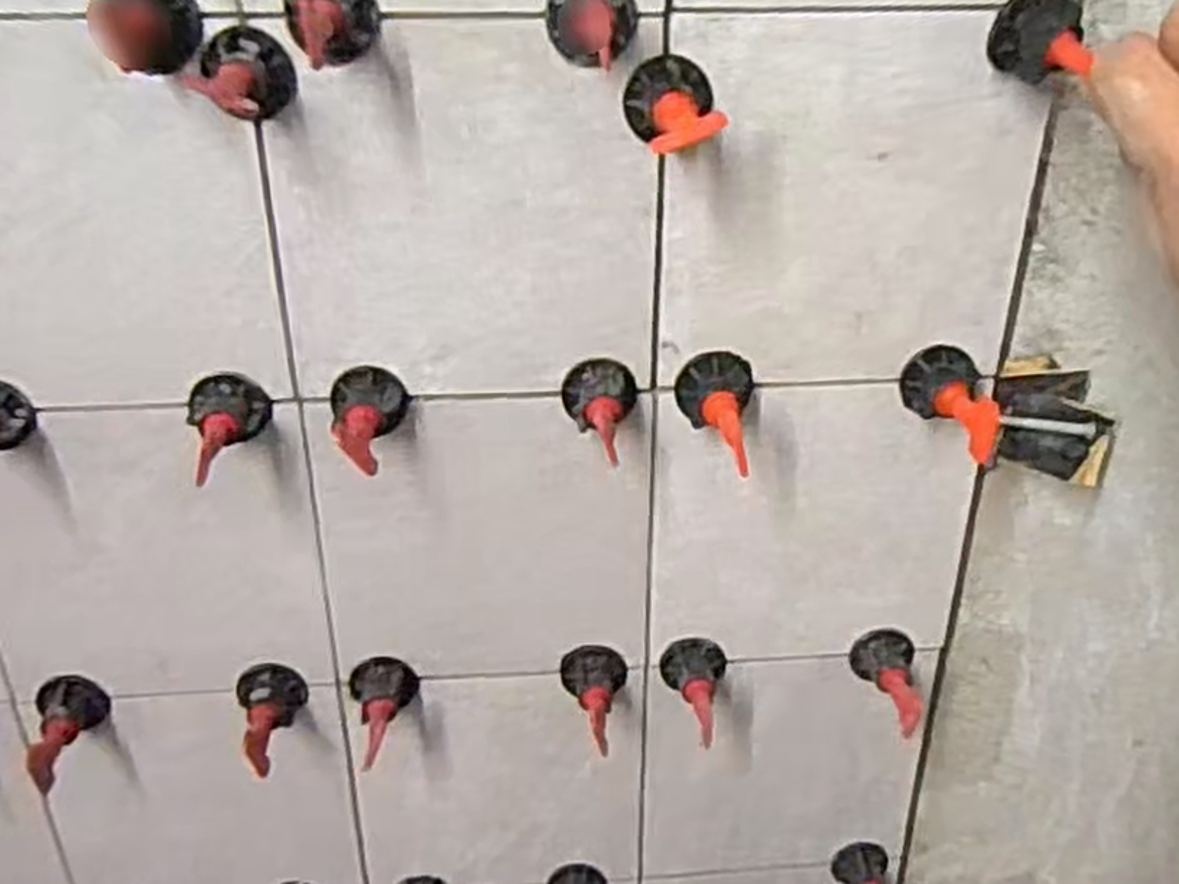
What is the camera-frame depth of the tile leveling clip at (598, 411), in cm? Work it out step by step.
Edges: (611, 358), (611, 465)
Actual span parallel to the image plane ≈ 4.3 cm
Span in pixels = 465 - 358 = 107 px
Focal length ≈ 1060 px
Depth = focal length · actual span / span in pixels = 1060 · 4.3 / 107 = 42.6 cm
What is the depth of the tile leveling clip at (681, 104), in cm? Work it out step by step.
Edges: (647, 59), (689, 148)
Actual span parallel to the image plane ≈ 3.6 cm
Span in pixels = √((689 - 647)² + (148 - 59)²) = 98 px
Depth = focal length · actual span / span in pixels = 1060 · 3.6 / 98 = 38.9 cm
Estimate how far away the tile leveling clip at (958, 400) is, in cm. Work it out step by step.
Edges: (901, 370), (997, 447)
Actual span parallel to the image plane ≈ 5.0 cm
Span in pixels = √((997 - 901)² + (447 - 370)²) = 123 px
Depth = focal length · actual span / span in pixels = 1060 · 5.0 / 123 = 43.1 cm
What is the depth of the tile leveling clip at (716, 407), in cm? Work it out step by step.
Edges: (745, 358), (738, 473)
Actual span parallel to the image plane ≈ 4.6 cm
Span in pixels = √((745 - 738)² + (473 - 358)²) = 115 px
Depth = focal length · actual span / span in pixels = 1060 · 4.6 / 115 = 42.4 cm
